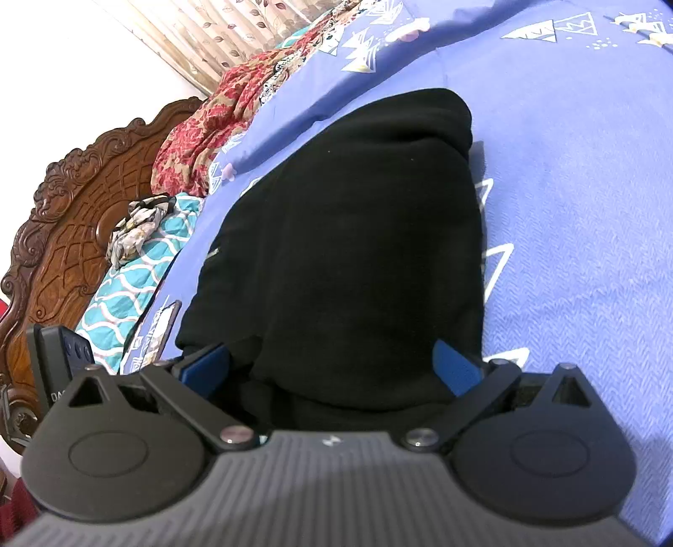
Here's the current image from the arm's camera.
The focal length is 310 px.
depth order the point at x=217, y=527 vs the point at x=231, y=123 - farther	The point at x=231, y=123.
depth reading for the point at x=375, y=265	0.134 m.
the point at x=458, y=266 z distance from camera	0.132 m.
